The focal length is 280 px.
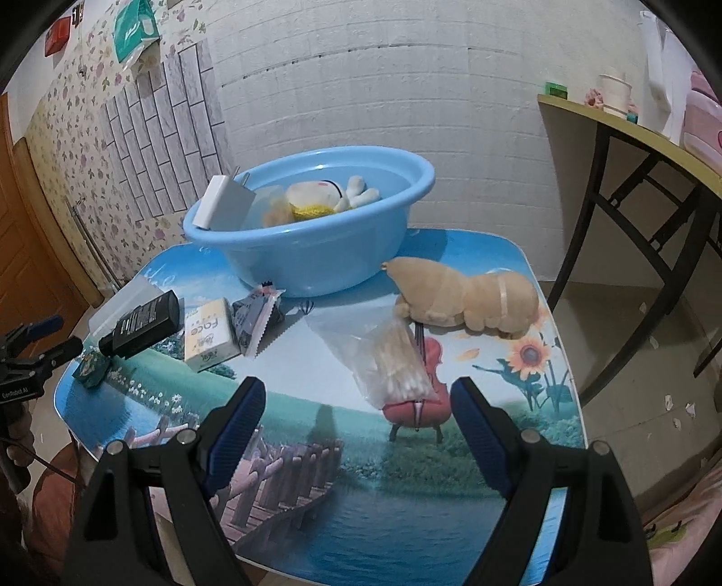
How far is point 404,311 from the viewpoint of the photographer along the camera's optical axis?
0.207 metres

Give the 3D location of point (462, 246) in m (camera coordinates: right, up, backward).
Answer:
(0.119, 0.065, -0.296)

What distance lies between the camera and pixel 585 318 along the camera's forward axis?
0.811 m

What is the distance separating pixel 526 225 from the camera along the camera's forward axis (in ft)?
2.421

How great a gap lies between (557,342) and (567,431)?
0.259ft

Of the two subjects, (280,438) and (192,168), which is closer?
(280,438)

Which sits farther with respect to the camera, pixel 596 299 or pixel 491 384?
pixel 596 299

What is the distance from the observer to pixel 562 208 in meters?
0.661

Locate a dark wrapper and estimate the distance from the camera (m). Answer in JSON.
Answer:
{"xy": [257, 318], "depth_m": 0.210}

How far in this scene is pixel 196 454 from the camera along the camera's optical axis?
6.3cm

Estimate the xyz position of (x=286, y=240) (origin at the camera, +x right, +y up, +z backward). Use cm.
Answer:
(-4.5, 3.9, -16.5)

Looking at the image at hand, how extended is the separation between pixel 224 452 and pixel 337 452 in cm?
9.7

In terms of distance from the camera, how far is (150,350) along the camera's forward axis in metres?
0.231

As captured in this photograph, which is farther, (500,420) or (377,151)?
(377,151)

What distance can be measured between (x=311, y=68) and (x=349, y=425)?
0.770 metres

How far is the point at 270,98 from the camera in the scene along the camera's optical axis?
0.573 metres

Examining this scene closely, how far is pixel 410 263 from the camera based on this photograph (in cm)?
19.8

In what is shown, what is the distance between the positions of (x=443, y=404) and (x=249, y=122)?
83.5 centimetres
